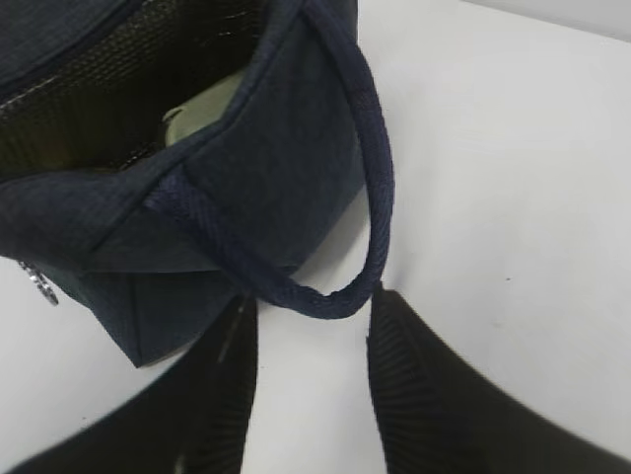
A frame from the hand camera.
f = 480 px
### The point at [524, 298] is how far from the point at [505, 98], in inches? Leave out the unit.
7.4

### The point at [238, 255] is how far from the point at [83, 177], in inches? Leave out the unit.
2.4

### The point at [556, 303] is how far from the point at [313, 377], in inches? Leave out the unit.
6.0

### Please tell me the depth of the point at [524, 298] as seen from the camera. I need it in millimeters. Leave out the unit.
297

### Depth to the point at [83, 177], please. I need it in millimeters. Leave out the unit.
172

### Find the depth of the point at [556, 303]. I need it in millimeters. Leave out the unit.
293

